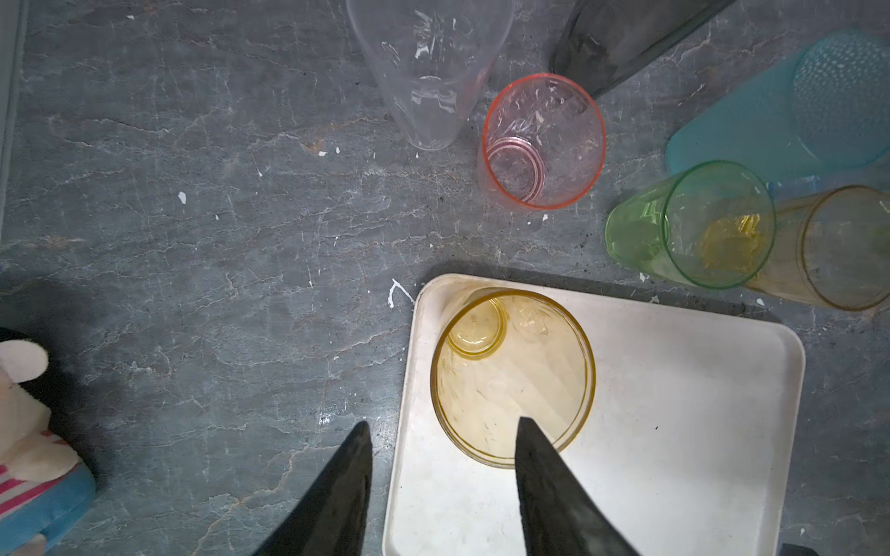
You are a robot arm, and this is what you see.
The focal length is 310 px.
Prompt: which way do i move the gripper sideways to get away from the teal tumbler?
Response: left

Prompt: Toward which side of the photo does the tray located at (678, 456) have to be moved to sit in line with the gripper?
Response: left

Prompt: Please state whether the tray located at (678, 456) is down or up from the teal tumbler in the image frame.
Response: down

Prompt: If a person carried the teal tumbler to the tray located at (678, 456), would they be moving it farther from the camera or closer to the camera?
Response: farther

